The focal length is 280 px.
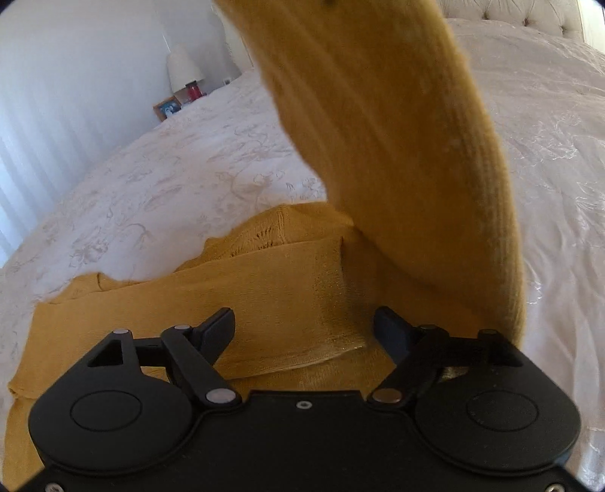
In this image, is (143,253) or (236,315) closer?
(236,315)

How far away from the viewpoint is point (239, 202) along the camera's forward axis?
262 mm

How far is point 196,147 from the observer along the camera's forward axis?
0.458m

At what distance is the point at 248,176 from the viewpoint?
0.298m

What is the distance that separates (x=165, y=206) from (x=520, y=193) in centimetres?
35.8

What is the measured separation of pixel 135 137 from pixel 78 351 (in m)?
1.484

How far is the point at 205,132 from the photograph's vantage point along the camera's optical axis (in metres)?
0.530

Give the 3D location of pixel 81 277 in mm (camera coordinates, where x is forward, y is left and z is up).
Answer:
(255, 265, -33)

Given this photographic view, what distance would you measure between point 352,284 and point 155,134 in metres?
0.780

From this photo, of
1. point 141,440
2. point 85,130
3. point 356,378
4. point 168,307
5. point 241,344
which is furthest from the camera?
point 85,130

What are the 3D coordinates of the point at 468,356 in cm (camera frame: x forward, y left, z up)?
(7.5, -5.1, -3.4)

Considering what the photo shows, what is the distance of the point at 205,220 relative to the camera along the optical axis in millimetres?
257

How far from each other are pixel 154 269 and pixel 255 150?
8.29 inches

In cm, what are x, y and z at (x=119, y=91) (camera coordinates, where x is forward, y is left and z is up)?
(109.7, 100.3, 84.7)

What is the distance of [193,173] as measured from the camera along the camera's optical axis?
357 millimetres

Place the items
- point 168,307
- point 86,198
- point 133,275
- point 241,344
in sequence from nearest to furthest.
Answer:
point 241,344 < point 168,307 < point 133,275 < point 86,198

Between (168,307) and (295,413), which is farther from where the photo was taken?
(168,307)

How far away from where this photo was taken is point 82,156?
3.351ft

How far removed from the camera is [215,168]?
1.131ft

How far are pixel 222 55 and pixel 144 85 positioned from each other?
485 mm

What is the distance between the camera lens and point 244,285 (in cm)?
16.9

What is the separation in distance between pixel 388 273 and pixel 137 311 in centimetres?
18.0

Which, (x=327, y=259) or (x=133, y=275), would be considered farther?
(x=133, y=275)
